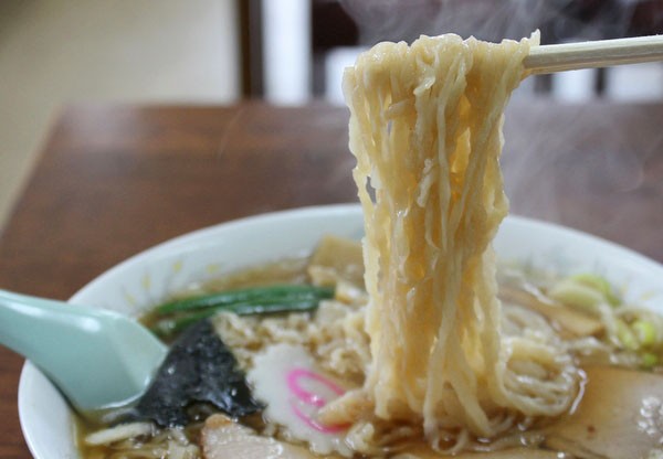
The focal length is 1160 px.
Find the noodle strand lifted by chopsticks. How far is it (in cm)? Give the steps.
Position in the image: (441, 241)
Opposite edges: (421, 39), (458, 429)
Span in pixels = √((458 - 421)² + (429 - 39)²) = 392 px
True span ≈ 10.8 cm
Depth = focal length · true span / span in pixels = 1160 · 10.8 / 392 = 32.0 cm
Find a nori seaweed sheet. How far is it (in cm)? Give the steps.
Position in the image: (196, 381)
Opposite edges: (125, 419), (237, 362)
Span in pixels = √((237 - 125)² + (419 - 362)²) = 126 px
True span ≈ 3.8 cm
Depth = focal length · true span / span in pixels = 1160 · 3.8 / 126 = 35.0 cm
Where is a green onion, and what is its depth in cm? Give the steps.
Position in the image: (237, 305)
Opposite edges: (155, 316), (332, 289)
Span in pixels = √((332 - 155)² + (316 - 289)²) = 179 px
True span ≈ 6.0 cm
Depth = focal length · true span / span in pixels = 1160 · 6.0 / 179 = 38.9 cm
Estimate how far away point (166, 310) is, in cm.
38.6
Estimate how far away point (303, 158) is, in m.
0.508
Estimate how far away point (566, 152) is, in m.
0.506
